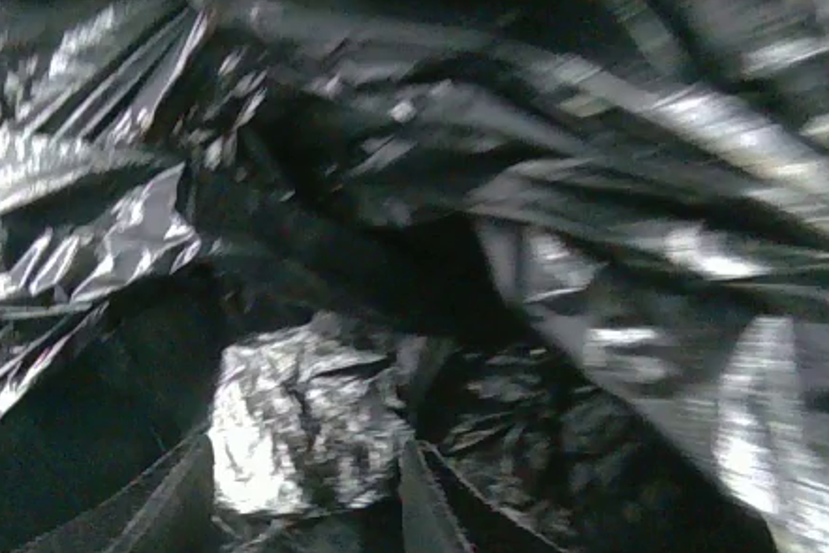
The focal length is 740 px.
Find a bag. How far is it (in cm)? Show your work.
Pixel: (297, 410)
Endpoints: (213, 410), (404, 431)
Apparent span = sqrt((404 - 213)**2 + (431 - 410)**2) = 192 px
Actual span ~ 4.5 cm
Distance from the camera = focal length * actual span / apparent span = 740 * 4.5 / 192 = 17.3 cm
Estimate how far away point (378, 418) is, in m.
0.171
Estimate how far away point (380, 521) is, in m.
0.173
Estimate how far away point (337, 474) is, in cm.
17.0
